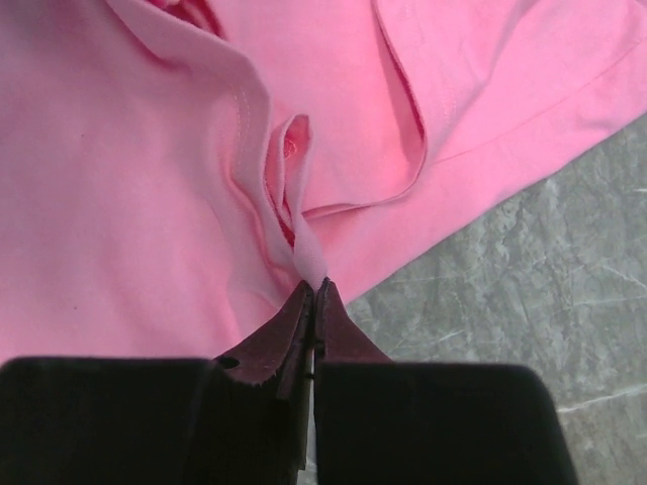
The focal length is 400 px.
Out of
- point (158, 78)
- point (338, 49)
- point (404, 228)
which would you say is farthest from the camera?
point (404, 228)

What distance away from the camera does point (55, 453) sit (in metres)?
0.030

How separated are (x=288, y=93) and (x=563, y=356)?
24.2cm

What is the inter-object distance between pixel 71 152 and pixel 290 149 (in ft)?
0.288

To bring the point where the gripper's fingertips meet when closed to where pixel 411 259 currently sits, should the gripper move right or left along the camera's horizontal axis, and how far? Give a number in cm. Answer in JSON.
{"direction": "right", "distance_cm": 4.7}

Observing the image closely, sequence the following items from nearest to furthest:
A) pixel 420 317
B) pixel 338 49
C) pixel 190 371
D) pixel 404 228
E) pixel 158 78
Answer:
pixel 190 371, pixel 158 78, pixel 338 49, pixel 404 228, pixel 420 317

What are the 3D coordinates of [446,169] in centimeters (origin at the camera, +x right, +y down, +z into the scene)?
(5.9, -3.7, 20.4)

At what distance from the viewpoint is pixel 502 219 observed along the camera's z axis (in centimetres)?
23.1

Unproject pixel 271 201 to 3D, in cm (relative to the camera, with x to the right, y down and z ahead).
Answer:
(-2.5, -1.6, 16.5)

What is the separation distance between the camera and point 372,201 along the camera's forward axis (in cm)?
19.0

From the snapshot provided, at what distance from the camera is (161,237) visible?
6.70 inches

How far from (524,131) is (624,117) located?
68 millimetres

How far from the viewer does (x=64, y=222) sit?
16.1 cm

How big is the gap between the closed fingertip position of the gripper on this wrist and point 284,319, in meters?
0.047

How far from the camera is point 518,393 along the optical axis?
0.106 feet

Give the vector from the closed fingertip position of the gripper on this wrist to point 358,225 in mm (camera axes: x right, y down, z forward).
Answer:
(18, -26, 43)

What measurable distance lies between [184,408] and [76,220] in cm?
16.2

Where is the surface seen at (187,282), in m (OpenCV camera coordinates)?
(-0.063, 0.018, 0.174)

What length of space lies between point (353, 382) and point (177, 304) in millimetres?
158

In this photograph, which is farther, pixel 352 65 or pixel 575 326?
pixel 575 326

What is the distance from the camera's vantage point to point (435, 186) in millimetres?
203

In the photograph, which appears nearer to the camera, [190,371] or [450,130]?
[190,371]

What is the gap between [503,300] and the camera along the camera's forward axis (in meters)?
0.242

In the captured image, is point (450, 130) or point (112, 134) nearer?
point (112, 134)

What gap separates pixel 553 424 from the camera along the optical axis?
0.031 m

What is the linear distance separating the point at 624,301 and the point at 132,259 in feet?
1.004

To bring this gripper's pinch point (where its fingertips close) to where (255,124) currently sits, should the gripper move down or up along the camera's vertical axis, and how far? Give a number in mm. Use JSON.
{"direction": "up", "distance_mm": 66}
